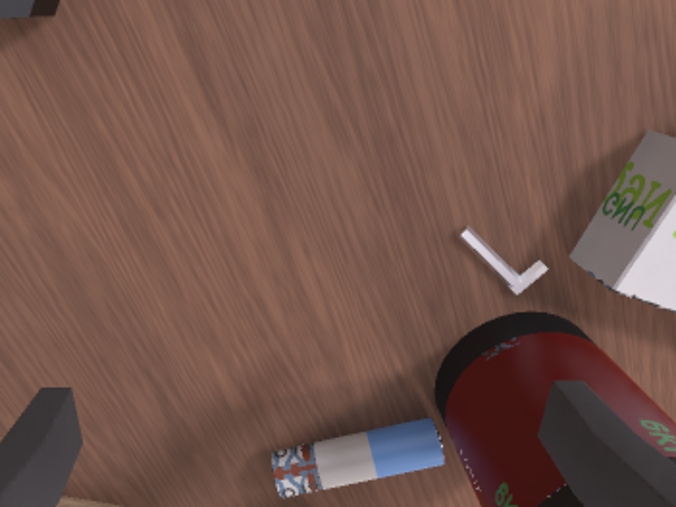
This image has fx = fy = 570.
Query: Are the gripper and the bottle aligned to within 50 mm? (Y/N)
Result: N
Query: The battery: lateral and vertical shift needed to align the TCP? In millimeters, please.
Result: right 24 mm; down 72 mm
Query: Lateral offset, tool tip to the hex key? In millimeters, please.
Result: right 69 mm
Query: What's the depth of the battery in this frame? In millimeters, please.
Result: 217 mm
